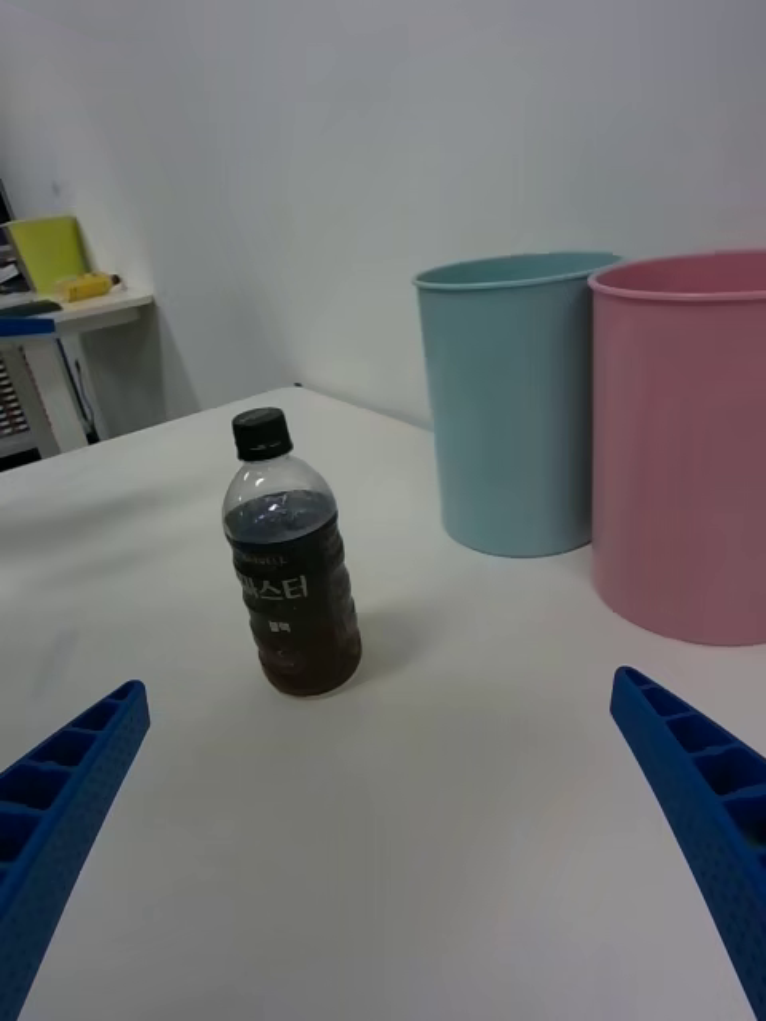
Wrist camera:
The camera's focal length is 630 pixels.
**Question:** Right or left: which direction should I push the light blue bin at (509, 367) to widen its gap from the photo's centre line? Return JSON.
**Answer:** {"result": "right"}

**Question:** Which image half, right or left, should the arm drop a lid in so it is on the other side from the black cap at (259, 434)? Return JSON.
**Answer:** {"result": "right"}

